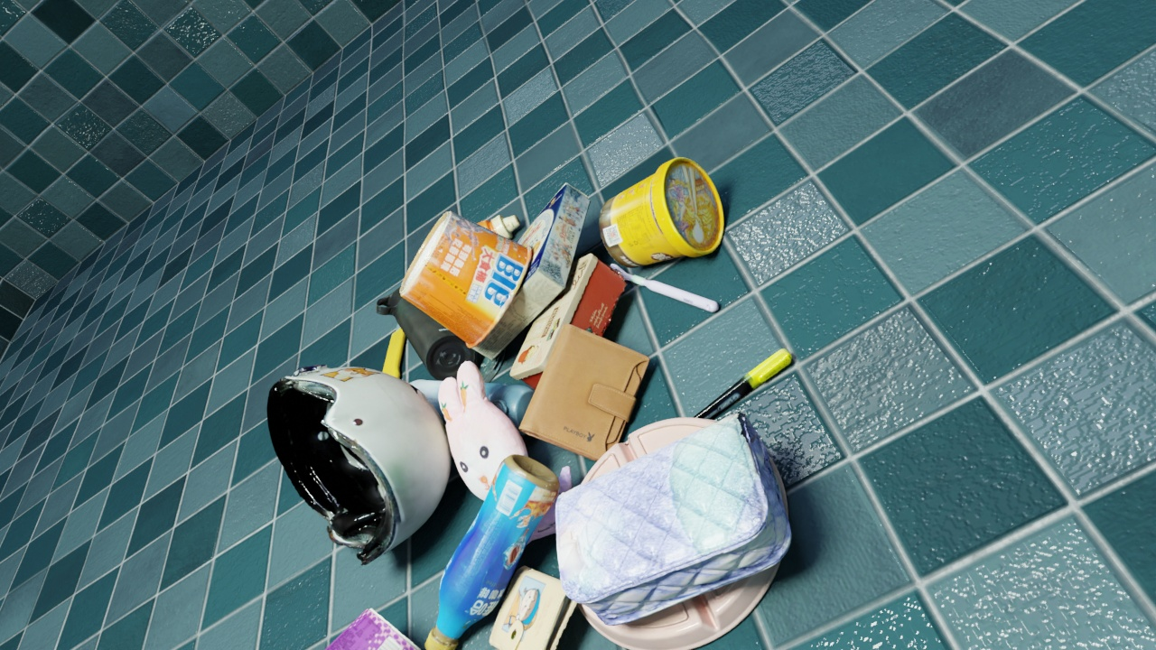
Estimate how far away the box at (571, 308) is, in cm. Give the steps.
Opposite edges: (611, 268), (528, 383)
True size parallel to the image plane ≈ 17.2 cm
Size in pixels = √((611 - 528)² + (383 - 268)²) = 142 px
Focal length ≈ 830 px
Depth = focal length · true size / size in pixels = 830 · 17.2 / 142 = 100.5 cm
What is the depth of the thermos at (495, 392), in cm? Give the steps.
Opposite edges: (410, 383), (528, 406)
True size parallel to the image plane ≈ 14.9 cm
Size in pixels = √((528 - 410)² + (406 - 383)²) = 120 px
Depth = focal length · true size / size in pixels = 830 · 14.9 / 120 = 103.1 cm
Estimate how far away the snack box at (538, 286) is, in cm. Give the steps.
Opposite edges: (568, 184), (493, 358)
True size parallel to the image plane ≈ 24.8 cm
Size in pixels = √((568 - 493)² + (358 - 184)²) = 189 px
Depth = focal length · true size / size in pixels = 830 · 24.8 / 189 = 108.9 cm
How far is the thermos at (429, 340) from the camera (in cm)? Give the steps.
Opposite edges: (376, 300), (459, 366)
True size parallel to the image plane ≈ 15.2 cm
Size in pixels = √((459 - 376)² + (366 - 300)²) = 106 px
Depth = focal length · true size / size in pixels = 830 · 15.2 / 106 = 119.0 cm
